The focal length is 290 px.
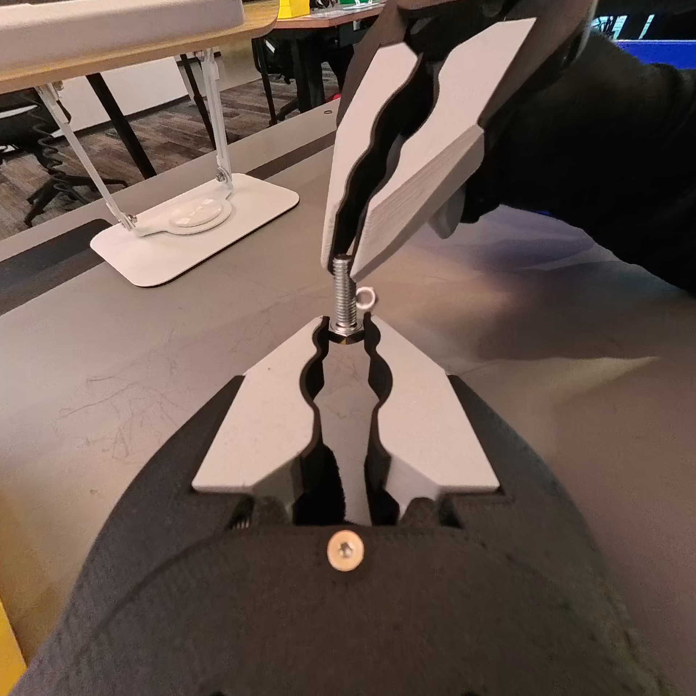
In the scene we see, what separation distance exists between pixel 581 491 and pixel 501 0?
218mm

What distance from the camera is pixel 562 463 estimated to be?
0.17m

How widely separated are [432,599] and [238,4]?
416mm

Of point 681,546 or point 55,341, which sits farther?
point 55,341

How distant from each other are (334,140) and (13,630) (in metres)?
0.64

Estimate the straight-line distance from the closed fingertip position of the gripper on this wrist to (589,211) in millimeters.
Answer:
186

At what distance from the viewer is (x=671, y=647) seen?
11.9cm

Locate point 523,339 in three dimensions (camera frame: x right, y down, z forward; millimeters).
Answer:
(132, -7, 219)

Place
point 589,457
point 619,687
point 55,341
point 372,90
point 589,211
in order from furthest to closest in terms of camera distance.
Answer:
point 55,341 > point 589,211 > point 589,457 > point 372,90 > point 619,687

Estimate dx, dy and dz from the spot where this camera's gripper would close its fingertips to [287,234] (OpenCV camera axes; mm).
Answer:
(-70, -115, 186)

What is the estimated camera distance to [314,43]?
6.638 ft

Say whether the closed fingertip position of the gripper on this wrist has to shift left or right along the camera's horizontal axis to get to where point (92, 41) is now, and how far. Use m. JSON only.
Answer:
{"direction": "left", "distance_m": 0.183}

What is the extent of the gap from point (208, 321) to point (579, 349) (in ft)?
0.97

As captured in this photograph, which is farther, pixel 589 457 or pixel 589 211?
pixel 589 211

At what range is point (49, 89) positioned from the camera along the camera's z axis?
0.22 metres

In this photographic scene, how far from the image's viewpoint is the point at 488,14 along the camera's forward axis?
108 mm

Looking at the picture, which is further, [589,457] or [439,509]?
[589,457]

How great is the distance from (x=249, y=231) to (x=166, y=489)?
0.33 m

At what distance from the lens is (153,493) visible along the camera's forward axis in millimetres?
62

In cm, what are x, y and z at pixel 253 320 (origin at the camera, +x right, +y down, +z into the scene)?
(-8.2, -2.4, 25.6)

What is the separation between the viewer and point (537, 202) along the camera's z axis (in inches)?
7.74

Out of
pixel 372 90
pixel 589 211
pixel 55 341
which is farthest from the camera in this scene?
pixel 55 341

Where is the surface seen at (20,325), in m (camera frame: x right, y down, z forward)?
(-0.311, -0.022, 0.278)

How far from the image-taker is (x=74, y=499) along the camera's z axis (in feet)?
0.57

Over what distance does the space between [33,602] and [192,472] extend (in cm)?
17.7

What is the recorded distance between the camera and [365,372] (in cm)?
21.3

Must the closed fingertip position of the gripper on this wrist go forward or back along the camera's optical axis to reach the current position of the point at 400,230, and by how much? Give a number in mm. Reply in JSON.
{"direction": "back", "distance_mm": 44}
